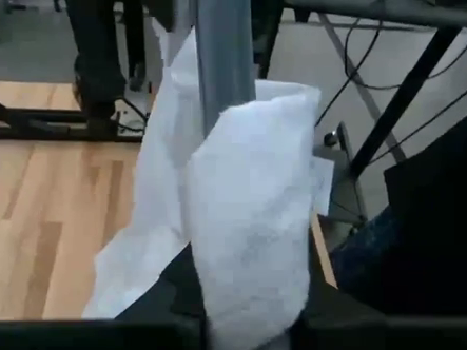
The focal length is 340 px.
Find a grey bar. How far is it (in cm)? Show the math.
Location: (224, 16)
Edge pixels: (199, 67), (252, 64)
Size in pixels = √((252 - 199)² + (67 - 64)²) = 53 px
Physical size ≈ 1.3 cm
Depth = focal length × physical size / size in pixels = 340 × 1.3 / 53 = 8.3 cm
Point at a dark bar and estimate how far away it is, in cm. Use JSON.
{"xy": [381, 131], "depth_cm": 135.1}
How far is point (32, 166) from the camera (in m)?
0.64
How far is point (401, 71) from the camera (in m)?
2.30
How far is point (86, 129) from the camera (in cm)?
67.6
